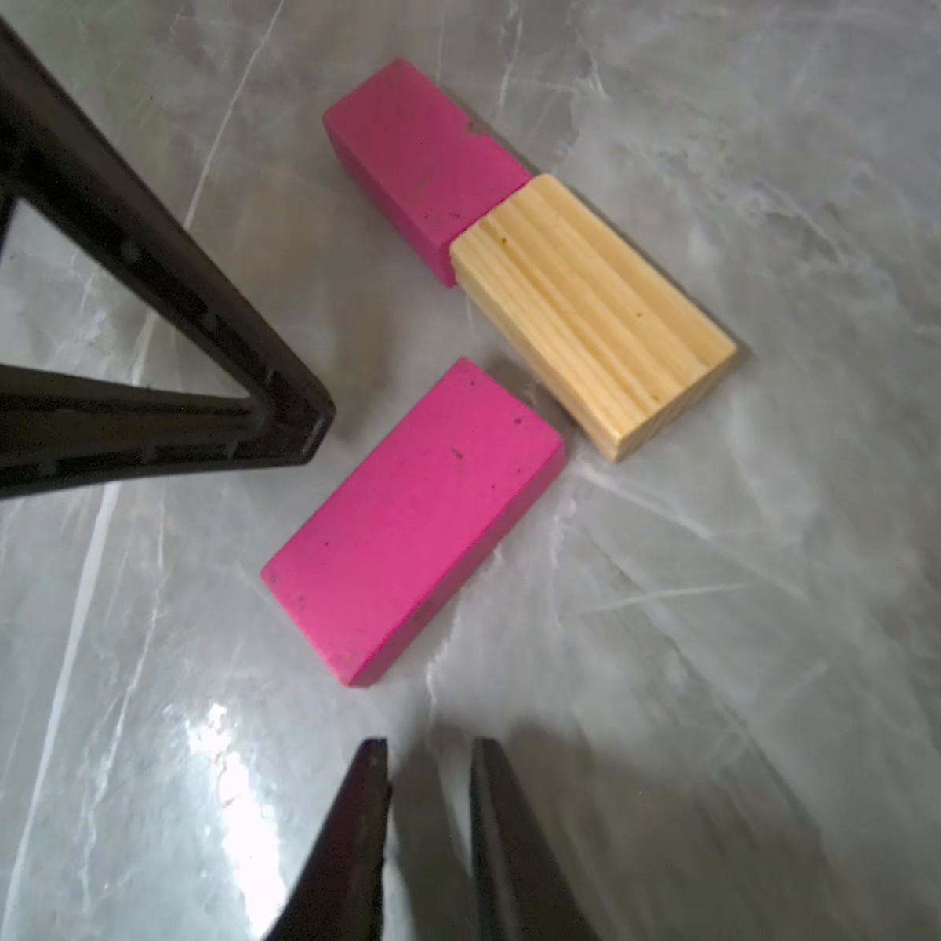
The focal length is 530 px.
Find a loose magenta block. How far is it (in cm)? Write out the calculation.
Position in the image: (413, 518)
Endpoints: (308, 639), (519, 400)
Apparent span = sqrt((519 - 308)^2 + (639 - 400)^2) = 319 px
Physical span ≈ 5.9 cm
Distance from the camera = focal length * physical span / apparent span = 530 * 5.9 / 319 = 9.8 cm
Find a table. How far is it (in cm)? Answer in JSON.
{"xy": [860, 652], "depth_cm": 9.3}
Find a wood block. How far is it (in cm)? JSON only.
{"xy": [594, 317], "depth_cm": 10.9}
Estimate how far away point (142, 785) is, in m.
0.112
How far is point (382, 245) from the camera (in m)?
0.146
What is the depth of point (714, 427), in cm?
11.0
